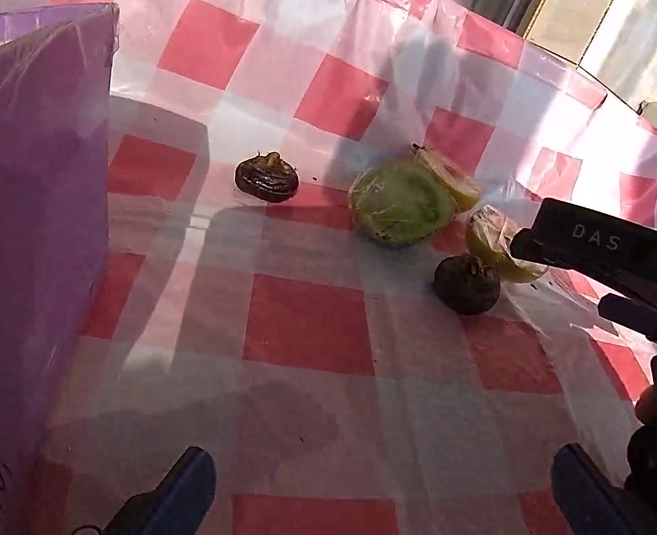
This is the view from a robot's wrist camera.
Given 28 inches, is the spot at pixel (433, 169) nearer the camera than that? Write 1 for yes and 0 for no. 1
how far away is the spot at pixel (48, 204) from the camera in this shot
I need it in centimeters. 9.7 centimeters.
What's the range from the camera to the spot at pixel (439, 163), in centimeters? 30.8 centimeters.
